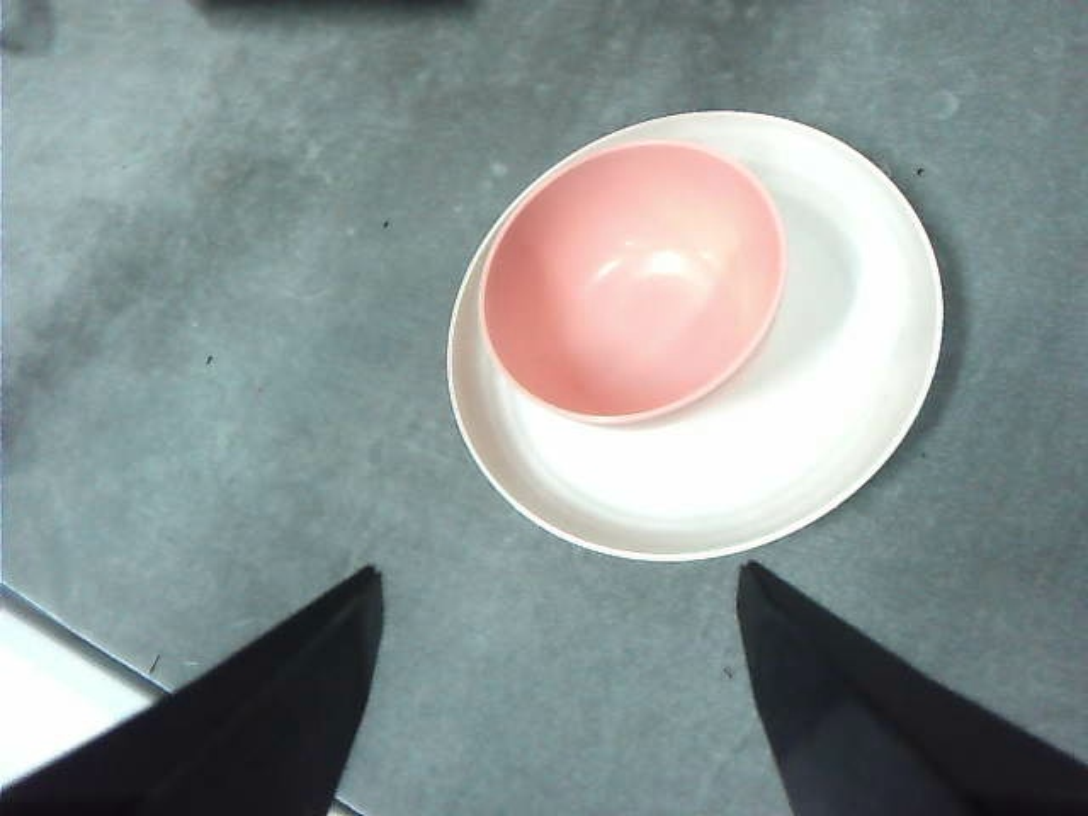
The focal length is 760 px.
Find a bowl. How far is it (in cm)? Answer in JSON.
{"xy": [633, 281], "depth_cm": 35.3}
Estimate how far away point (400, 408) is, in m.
0.368
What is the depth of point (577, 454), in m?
0.326
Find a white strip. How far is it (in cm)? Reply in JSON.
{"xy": [51, 697], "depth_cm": 37.0}
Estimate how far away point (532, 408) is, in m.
0.339
